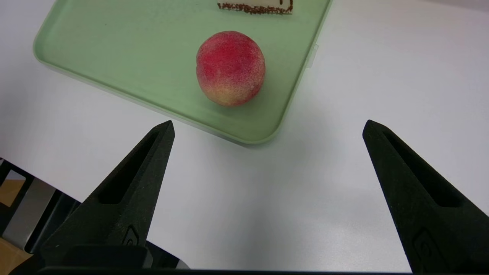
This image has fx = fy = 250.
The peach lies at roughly 0.228 metres from the camera.
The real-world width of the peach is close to 0.069 metres.
